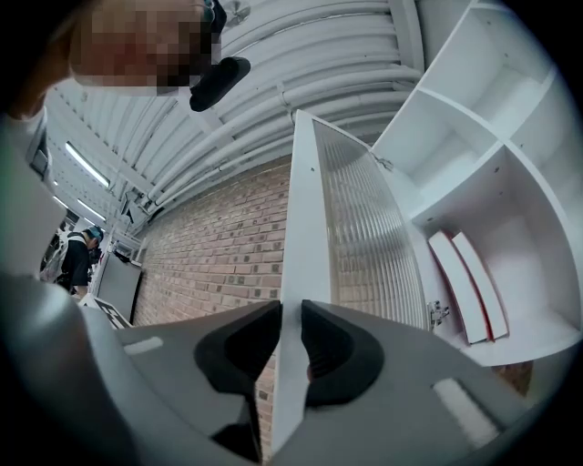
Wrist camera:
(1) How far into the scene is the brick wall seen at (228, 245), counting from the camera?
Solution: 85 centimetres
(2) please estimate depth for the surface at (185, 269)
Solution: 93 centimetres
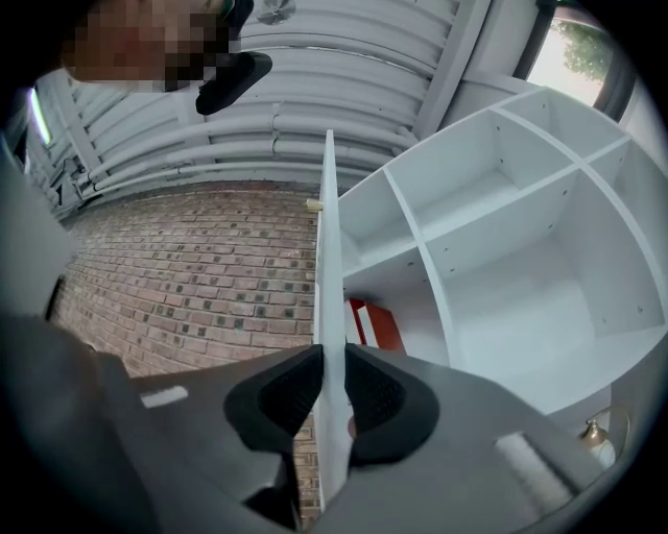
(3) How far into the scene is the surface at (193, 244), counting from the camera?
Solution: 71 centimetres
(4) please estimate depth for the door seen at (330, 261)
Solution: 13 centimetres
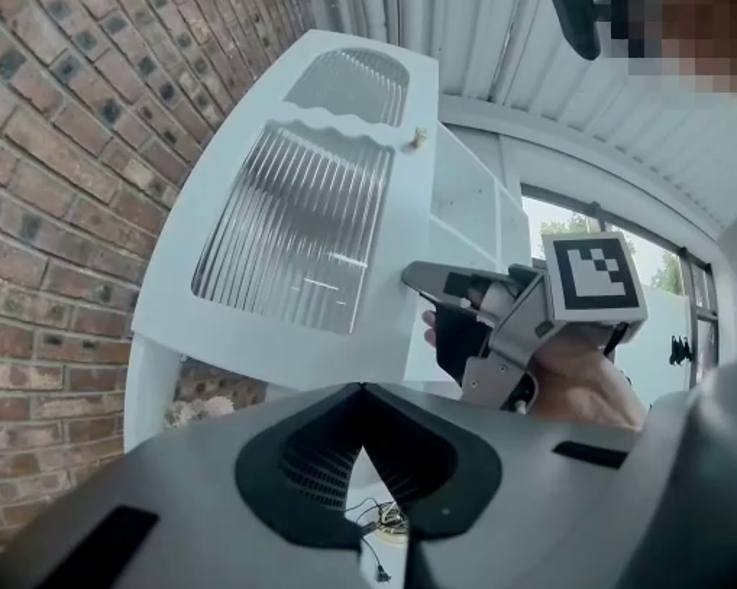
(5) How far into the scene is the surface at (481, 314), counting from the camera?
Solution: 15 centimetres
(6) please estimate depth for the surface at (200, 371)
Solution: 55 centimetres
